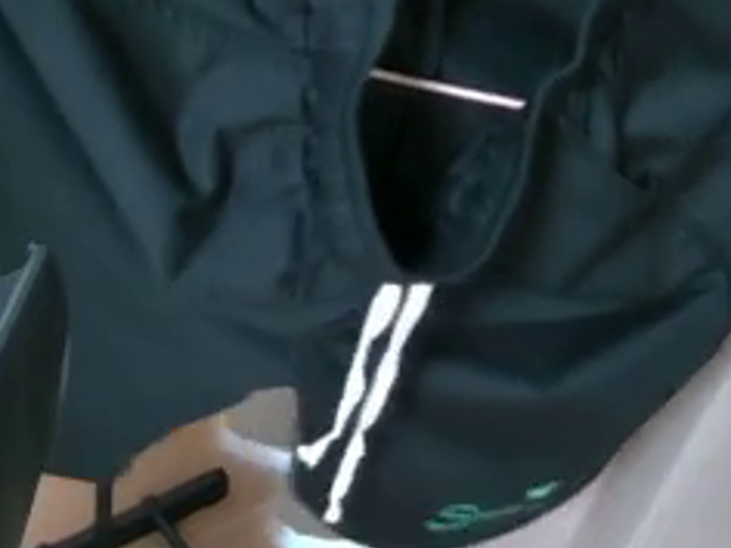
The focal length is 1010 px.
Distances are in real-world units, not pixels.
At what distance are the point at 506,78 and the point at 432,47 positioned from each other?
0.138 ft

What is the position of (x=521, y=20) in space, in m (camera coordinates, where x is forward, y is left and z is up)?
(0.518, -0.080, 0.128)

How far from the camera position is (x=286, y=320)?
564mm

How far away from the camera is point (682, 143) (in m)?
0.529

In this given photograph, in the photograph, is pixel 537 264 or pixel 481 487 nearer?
pixel 537 264

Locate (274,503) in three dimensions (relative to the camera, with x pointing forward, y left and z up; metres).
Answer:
(1.522, 0.141, -0.358)

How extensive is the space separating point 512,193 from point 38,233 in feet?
0.845

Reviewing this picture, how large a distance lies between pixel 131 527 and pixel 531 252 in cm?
103.3

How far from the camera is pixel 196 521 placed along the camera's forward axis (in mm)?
1471

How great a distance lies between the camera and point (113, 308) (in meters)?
0.578

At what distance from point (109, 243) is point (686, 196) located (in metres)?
0.318

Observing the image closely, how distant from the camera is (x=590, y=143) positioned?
0.520m

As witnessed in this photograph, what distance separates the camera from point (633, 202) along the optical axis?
537mm

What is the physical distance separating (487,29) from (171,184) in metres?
0.181

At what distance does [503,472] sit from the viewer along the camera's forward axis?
0.666 metres

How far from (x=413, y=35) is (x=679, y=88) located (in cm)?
14.1

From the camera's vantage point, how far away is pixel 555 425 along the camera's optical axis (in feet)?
2.066

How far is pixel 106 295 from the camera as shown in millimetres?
573

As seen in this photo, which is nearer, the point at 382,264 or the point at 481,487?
the point at 382,264

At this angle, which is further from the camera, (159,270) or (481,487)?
(481,487)

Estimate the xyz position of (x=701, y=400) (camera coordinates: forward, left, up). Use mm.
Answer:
(825, -281, -107)
